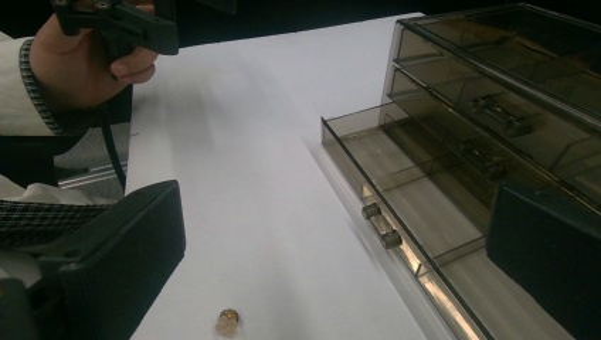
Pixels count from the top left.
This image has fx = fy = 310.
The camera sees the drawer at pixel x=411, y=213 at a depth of 23.3cm.
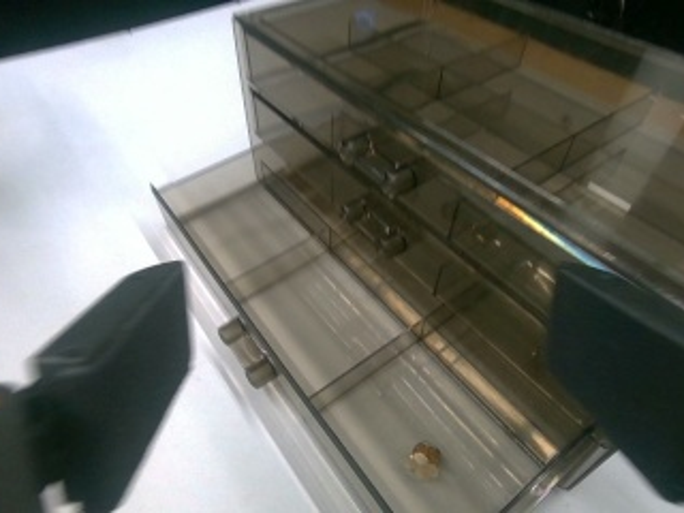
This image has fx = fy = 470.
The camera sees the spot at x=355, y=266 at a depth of 24.6cm.
